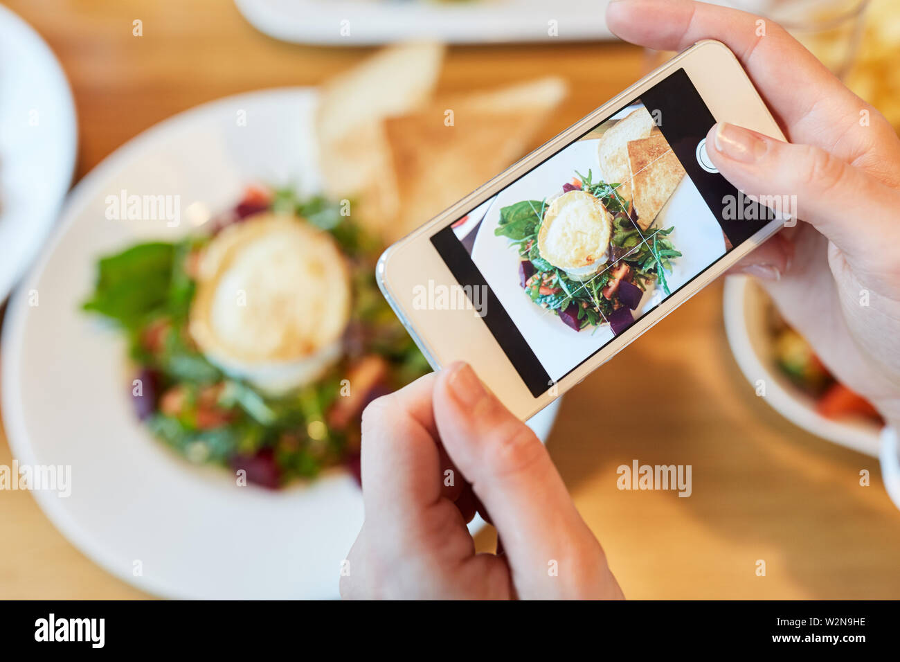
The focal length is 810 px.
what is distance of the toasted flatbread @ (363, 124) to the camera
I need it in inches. 15.1 inches
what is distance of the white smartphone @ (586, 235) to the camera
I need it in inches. 9.8 inches
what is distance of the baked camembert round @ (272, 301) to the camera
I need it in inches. 14.2 inches
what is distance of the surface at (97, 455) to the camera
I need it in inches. 13.7 inches
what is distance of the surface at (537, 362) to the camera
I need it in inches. 9.8 inches
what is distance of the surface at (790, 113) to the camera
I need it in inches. 10.6 inches
